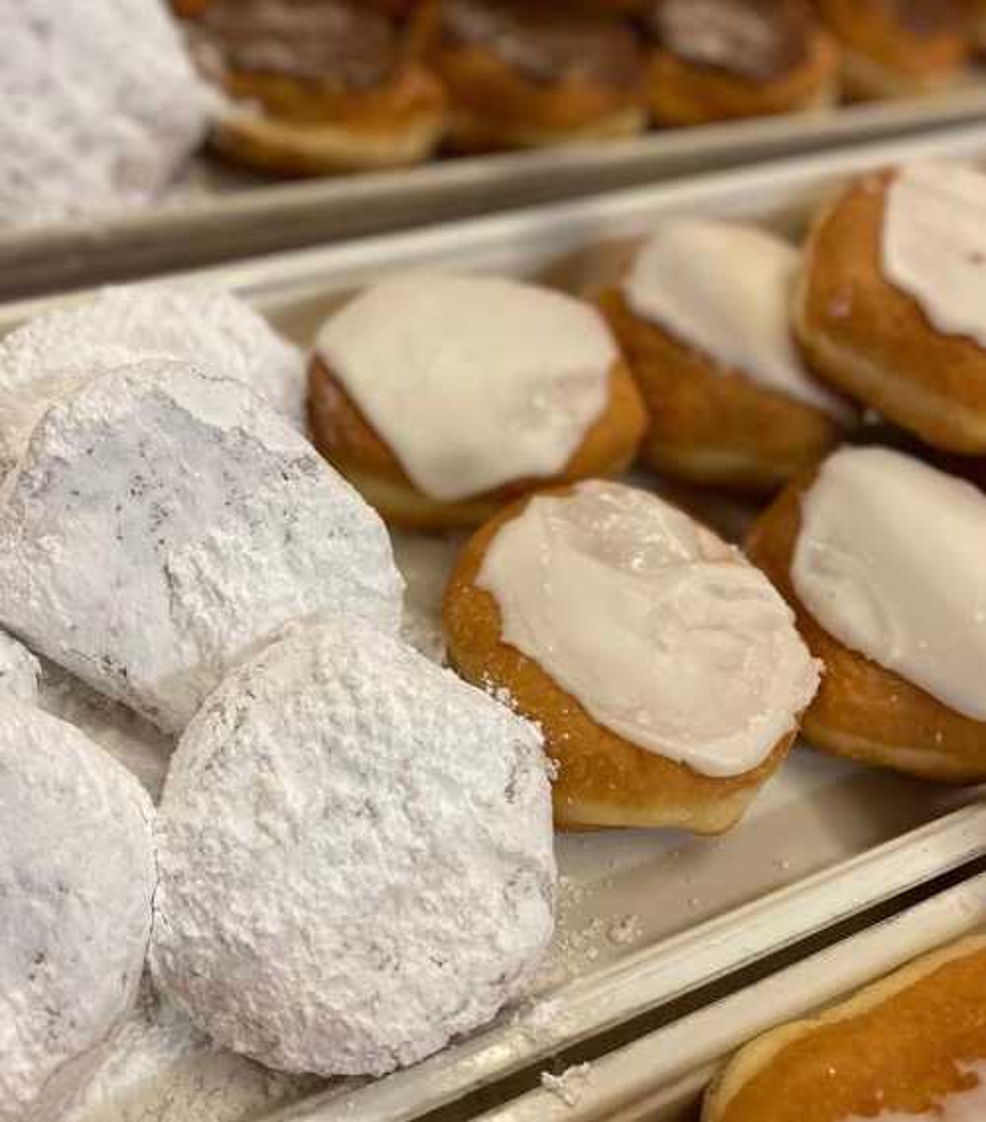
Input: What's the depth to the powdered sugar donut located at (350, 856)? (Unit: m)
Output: 0.429 m
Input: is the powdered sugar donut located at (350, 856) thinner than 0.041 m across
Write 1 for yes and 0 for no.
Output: 0
